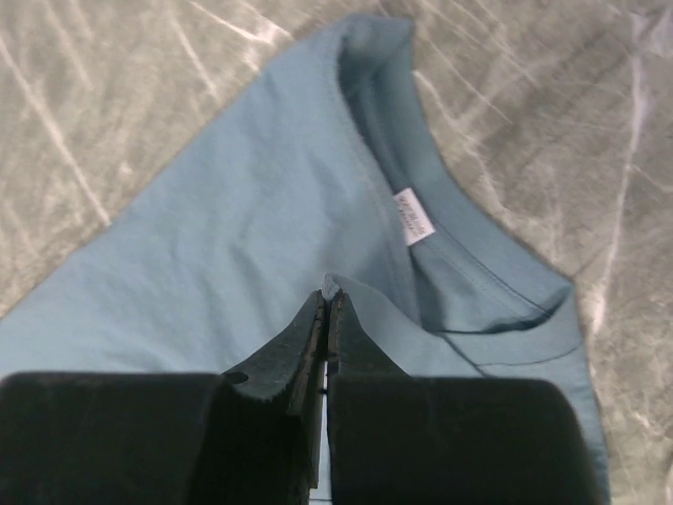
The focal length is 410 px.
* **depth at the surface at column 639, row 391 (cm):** 20.7
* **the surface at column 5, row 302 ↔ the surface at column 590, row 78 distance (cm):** 41.4
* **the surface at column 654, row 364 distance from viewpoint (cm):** 20.0
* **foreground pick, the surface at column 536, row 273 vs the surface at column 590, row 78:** surface at column 590, row 78
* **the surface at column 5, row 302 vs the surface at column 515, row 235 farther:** surface at column 5, row 302
